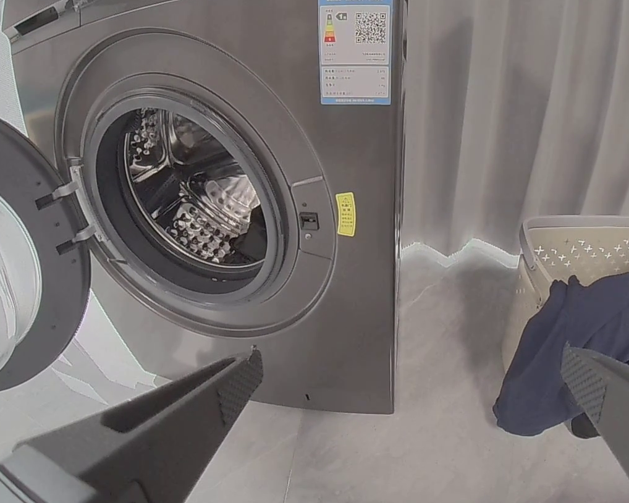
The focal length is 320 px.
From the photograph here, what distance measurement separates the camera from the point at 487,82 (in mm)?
683

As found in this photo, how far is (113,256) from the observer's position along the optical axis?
0.546m

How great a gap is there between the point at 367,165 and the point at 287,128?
3.63 inches

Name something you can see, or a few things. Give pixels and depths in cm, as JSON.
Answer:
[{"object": "washing machine", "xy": [222, 128], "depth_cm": 34.1}]

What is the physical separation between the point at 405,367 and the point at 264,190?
0.560 m

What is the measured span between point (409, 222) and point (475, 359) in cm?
47.5

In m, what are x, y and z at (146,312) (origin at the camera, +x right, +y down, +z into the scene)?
(-0.318, 0.119, 0.602)

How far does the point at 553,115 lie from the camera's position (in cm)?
63.6

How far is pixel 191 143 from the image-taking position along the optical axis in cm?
72.6

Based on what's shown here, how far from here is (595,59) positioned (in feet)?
1.743

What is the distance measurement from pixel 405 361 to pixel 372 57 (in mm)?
676

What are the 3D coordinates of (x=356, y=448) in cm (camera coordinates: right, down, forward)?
(6.2, 39.1, 59.9)

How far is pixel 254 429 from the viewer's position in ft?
2.178

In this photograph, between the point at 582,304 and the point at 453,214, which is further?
the point at 453,214

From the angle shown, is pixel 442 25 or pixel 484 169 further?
pixel 484 169

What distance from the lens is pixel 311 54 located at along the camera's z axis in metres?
0.264

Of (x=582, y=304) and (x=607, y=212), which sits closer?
(x=582, y=304)

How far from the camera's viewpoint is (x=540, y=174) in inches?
29.14
